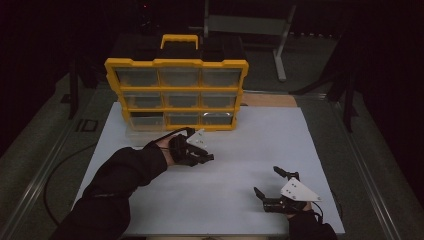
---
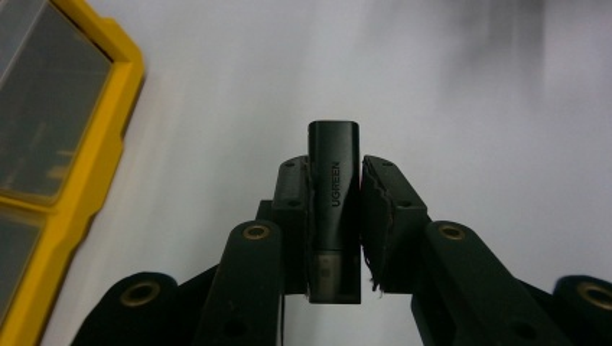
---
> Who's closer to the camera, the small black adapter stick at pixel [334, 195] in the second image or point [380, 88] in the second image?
the small black adapter stick at pixel [334, 195] in the second image
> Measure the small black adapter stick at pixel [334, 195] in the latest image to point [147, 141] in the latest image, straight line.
7.9 in
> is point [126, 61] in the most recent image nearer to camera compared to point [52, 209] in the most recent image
no
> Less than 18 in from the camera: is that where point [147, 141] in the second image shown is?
yes
